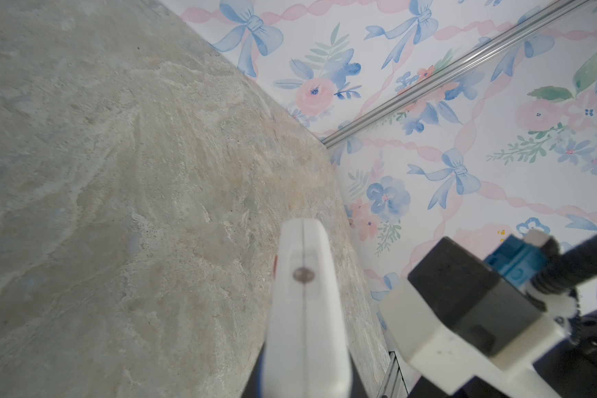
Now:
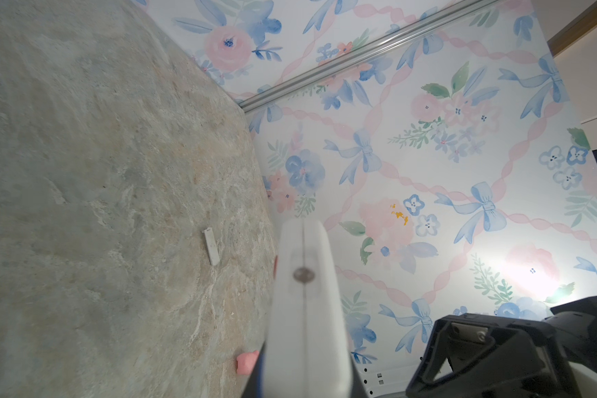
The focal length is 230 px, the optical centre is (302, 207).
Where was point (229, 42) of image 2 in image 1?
[315, 91]
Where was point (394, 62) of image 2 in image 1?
[487, 74]
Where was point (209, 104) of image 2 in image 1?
[298, 144]
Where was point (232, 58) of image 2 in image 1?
[317, 103]
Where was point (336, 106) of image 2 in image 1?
[419, 129]
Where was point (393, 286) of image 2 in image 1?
hidden
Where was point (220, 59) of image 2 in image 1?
[307, 106]
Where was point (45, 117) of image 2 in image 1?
[201, 162]
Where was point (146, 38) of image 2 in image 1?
[256, 100]
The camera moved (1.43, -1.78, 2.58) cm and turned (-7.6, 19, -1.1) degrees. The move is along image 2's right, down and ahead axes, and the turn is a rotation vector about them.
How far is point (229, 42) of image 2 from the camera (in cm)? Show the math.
In image 1: (315, 91)
Lens distortion: small, but non-square pixels can throw off triangulation
Estimated depth ≈ 57.7 cm
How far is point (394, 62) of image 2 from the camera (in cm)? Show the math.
In image 1: (487, 74)
Lens distortion: small, but non-square pixels can throw off triangulation
Estimated depth ≈ 76.3 cm
